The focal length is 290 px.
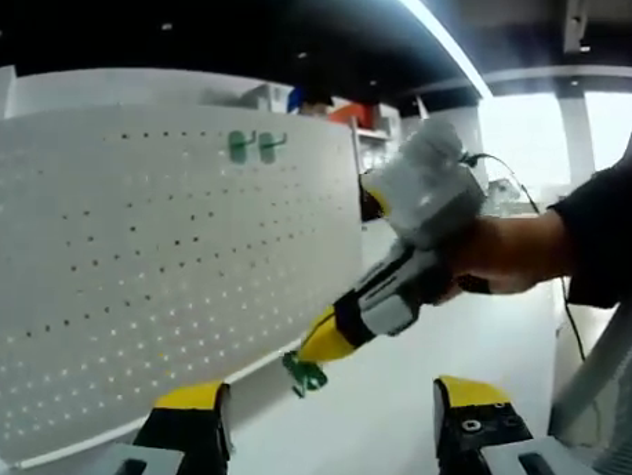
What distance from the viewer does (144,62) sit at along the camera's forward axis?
2150 millimetres

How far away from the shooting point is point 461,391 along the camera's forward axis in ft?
0.253

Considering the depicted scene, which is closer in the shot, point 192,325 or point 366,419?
point 366,419

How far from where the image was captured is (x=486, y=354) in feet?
1.107

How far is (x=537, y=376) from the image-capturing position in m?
0.254

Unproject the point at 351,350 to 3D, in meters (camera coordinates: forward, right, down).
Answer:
(0.197, 0.025, 0.080)

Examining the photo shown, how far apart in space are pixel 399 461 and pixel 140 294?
31.5 centimetres

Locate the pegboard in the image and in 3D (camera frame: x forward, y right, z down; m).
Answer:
(89, 268), at (0.236, -0.236, 0.030)

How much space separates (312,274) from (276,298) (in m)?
0.085

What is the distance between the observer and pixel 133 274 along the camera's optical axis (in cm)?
27.4

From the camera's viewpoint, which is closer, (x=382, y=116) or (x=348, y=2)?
(x=348, y=2)

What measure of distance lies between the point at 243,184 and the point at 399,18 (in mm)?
3394

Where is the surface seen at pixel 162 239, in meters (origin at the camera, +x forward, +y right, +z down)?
(0.302, -0.175, 0.001)

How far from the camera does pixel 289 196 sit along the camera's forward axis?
0.445 meters

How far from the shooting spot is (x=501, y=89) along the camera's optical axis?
3.944 meters

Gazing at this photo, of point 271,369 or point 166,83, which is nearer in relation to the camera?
point 271,369

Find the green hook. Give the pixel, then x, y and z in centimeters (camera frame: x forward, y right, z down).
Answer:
(304, 376), at (22.1, -1.0, 11.3)

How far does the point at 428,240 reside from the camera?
0.179 m

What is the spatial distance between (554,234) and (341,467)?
26.4 centimetres
